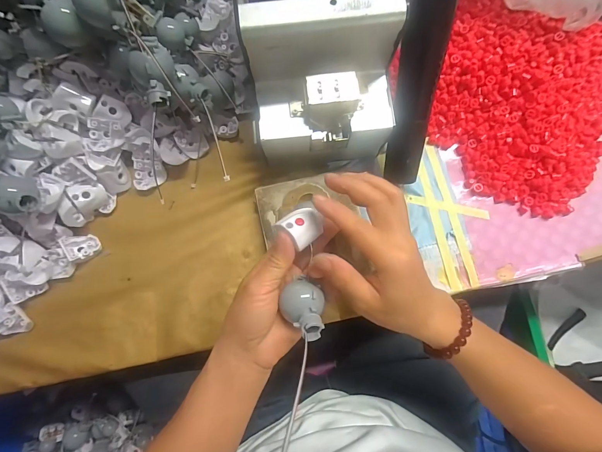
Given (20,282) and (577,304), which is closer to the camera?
(20,282)

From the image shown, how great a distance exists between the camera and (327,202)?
228 mm

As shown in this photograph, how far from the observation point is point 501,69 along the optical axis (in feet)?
1.121

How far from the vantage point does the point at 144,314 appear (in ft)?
1.095

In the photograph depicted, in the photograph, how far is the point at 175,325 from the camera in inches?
13.08

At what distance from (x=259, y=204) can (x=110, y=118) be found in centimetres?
17.6

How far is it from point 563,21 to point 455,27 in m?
0.119

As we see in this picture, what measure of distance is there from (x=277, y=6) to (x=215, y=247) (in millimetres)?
230

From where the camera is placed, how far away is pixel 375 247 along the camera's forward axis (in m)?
0.217

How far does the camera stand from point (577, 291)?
0.604 meters

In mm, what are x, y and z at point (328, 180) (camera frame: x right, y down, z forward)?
(21, -36, 244)

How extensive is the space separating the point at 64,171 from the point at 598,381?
3.030ft

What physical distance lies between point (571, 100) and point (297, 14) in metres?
0.325

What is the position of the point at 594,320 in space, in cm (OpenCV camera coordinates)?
(57.6, 18.6, 61.1)

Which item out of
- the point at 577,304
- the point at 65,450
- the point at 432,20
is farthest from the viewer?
the point at 577,304

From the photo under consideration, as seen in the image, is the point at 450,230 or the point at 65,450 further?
the point at 65,450

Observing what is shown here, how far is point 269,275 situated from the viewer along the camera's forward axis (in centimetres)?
23.8

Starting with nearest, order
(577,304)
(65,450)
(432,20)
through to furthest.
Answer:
(432,20), (65,450), (577,304)

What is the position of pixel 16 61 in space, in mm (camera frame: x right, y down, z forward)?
(-264, -152, 288)

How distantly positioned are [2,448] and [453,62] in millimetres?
991

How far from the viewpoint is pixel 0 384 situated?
1.075 ft

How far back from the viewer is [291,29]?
0.767 ft

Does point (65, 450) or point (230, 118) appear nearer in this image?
point (230, 118)
